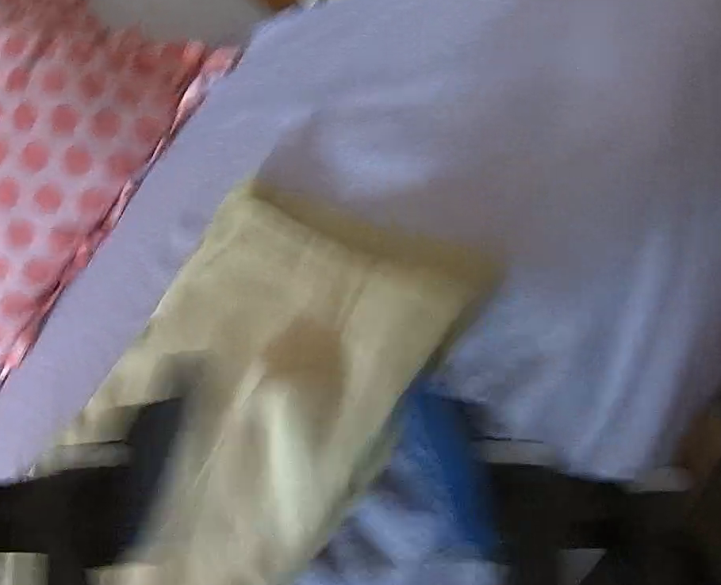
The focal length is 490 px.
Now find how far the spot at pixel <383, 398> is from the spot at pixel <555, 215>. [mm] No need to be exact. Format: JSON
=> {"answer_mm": 73}
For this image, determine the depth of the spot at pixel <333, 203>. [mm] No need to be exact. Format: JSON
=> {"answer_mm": 208}
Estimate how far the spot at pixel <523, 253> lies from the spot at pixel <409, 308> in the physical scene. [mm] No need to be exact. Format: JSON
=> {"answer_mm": 38}
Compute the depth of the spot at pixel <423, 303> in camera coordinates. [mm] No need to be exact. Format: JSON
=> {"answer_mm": 144}
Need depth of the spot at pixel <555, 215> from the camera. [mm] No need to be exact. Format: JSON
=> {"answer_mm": 137}
